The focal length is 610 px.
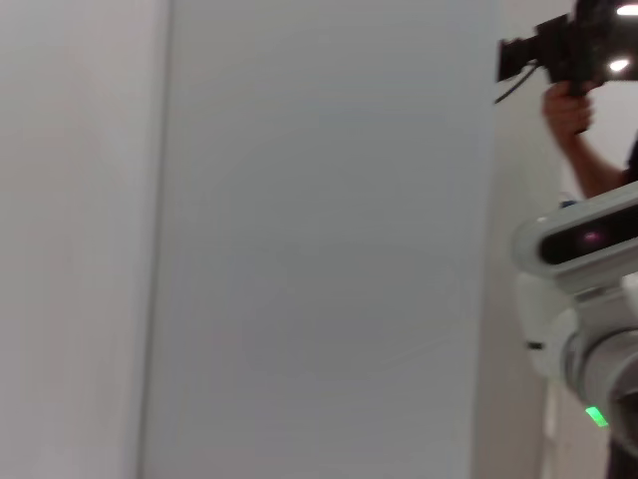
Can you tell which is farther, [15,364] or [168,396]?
[168,396]

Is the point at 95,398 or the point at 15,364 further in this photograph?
the point at 95,398

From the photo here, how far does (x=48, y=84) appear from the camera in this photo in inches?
20.93

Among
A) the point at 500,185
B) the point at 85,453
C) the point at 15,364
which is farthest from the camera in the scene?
the point at 500,185

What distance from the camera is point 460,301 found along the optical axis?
71.4 centimetres

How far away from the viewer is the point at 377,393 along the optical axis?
72.4 cm

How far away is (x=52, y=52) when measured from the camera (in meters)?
0.54

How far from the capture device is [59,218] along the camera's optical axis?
563 millimetres

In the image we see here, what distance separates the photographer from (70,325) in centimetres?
59.7

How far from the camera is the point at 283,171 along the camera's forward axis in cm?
74.1

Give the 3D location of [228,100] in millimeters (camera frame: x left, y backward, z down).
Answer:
(103, -752, -175)

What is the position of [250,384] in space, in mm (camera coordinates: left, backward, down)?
(75, -744, 174)

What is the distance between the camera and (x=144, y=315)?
766mm

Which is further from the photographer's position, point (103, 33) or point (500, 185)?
point (500, 185)

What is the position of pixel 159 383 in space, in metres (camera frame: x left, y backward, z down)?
(0.191, -0.759, 0.176)

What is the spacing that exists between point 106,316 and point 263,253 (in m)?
0.19

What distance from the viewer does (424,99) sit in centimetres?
71.9

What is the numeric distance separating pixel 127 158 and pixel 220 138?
118mm

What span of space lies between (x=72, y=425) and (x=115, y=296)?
0.14m

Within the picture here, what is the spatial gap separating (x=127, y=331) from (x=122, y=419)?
105 millimetres

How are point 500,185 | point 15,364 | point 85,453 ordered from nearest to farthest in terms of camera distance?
point 15,364
point 85,453
point 500,185

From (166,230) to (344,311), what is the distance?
243 mm

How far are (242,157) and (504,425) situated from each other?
0.98 m
